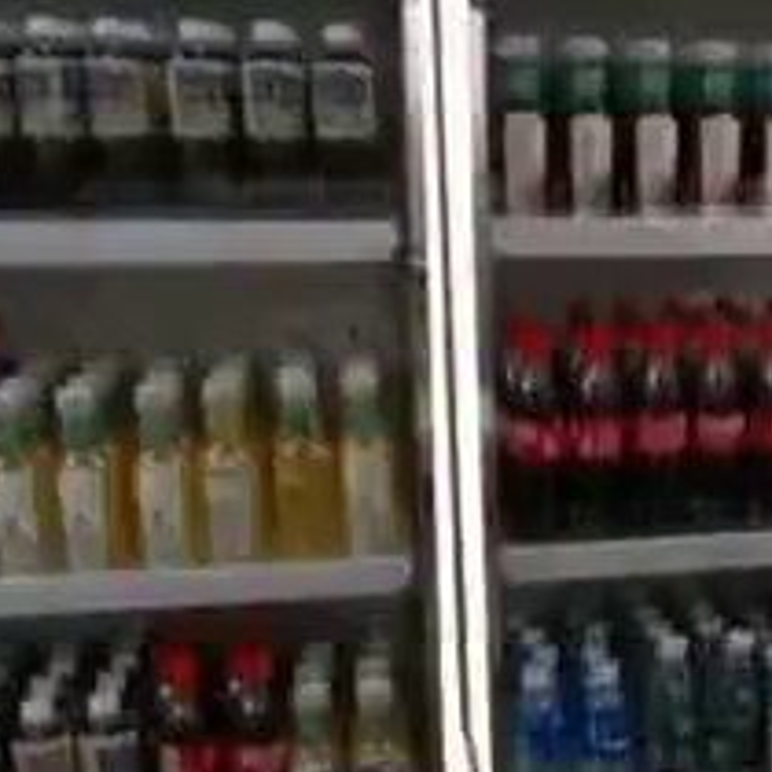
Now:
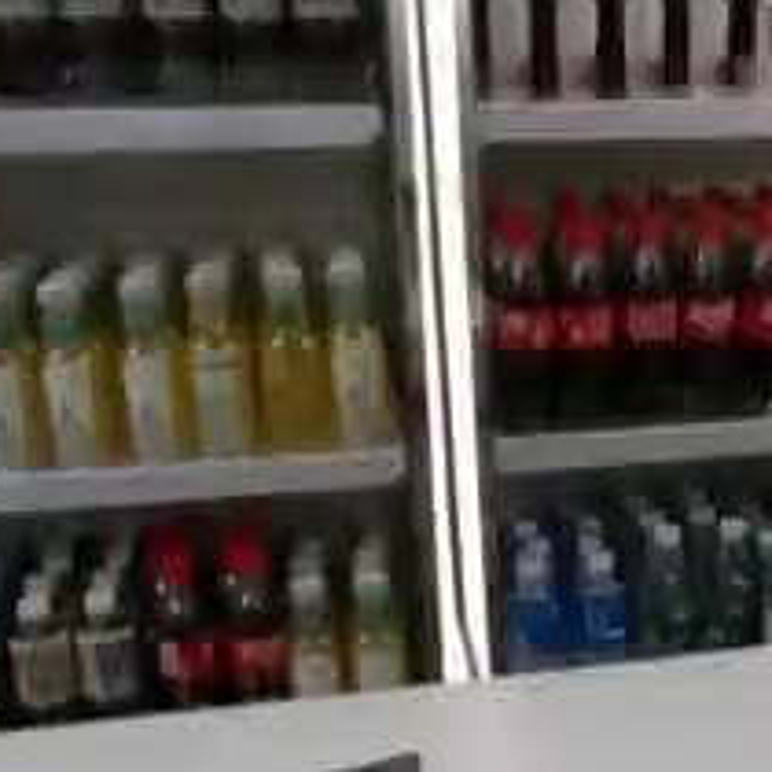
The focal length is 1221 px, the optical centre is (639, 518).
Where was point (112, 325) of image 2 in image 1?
[126, 431]
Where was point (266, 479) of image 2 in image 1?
[273, 586]
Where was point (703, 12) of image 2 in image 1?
[716, 135]
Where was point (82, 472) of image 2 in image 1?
[91, 576]
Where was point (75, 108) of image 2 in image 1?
[100, 222]
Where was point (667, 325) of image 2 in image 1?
[677, 437]
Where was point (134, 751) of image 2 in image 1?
out of view
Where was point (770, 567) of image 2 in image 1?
out of view
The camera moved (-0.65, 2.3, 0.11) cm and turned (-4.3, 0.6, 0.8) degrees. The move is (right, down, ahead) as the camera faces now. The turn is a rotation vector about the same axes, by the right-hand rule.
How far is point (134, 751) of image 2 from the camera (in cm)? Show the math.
Same point in image 1: out of view, so can't triangulate
Depth ≈ 55.3 cm
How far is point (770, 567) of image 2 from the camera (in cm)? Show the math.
Same point in image 1: out of view, so can't triangulate
Depth ≈ 148.1 cm
